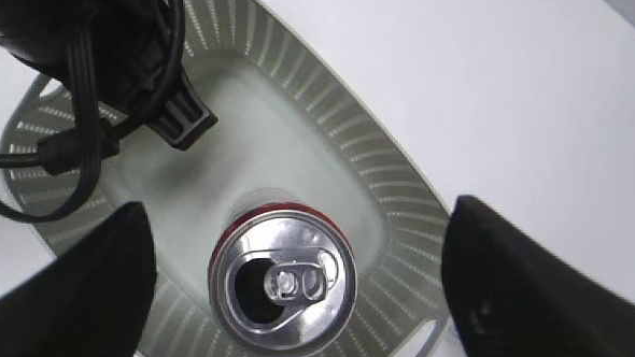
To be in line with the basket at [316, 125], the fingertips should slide 1.4 centimetres to the right.
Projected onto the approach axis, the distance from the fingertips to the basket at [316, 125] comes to 23.2 centimetres.
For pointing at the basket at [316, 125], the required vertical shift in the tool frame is down.
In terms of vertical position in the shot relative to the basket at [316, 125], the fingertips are further down.
